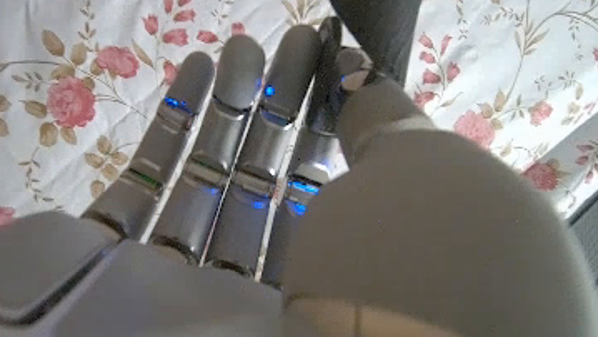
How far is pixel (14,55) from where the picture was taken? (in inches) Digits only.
13.6
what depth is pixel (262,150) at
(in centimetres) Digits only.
12.9
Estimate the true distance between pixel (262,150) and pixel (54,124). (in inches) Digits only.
13.9
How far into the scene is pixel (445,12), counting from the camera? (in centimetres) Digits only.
54.3
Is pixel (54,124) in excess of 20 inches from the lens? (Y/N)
N
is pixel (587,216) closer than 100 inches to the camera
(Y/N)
Y
